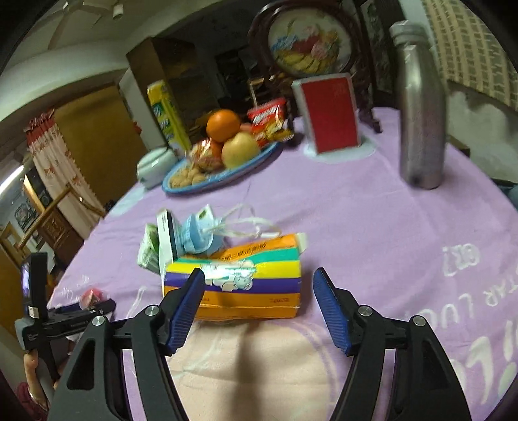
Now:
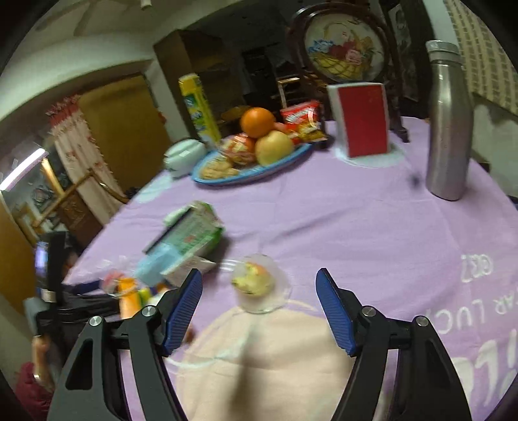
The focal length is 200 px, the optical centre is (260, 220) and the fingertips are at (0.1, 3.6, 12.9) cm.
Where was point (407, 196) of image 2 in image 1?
[380, 188]
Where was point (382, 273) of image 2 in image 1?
[356, 272]
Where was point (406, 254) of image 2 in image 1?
[380, 252]
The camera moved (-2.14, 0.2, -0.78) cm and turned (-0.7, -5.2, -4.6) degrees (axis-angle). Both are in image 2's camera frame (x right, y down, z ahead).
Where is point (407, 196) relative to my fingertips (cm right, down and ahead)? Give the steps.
Match in image 1: (380, 188)
Lens distortion: too large to triangulate
Depth ≈ 21.9 cm
Right of the camera ≈ 20.2 cm
Down from the camera ≈ -3.3 cm
From the fingertips = (right, down, depth) − fingertips = (20.2, -3.3, 21.9) − (0.1, 3.6, 12.9) = (20.1, -6.9, 9.0) cm
Between the fingers? no
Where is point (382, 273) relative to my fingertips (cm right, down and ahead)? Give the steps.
Match in image 1: (356, 272)
Lens distortion: too large to triangulate
Depth ≈ 15.7 cm
Right of the camera ≈ 11.4 cm
Down from the camera ≈ 5.0 cm
From the fingertips = (right, down, depth) − fingertips = (11.4, 5.0, 15.7) − (0.1, 3.6, 12.9) = (11.3, 1.4, 2.8) cm
Between the fingers? no
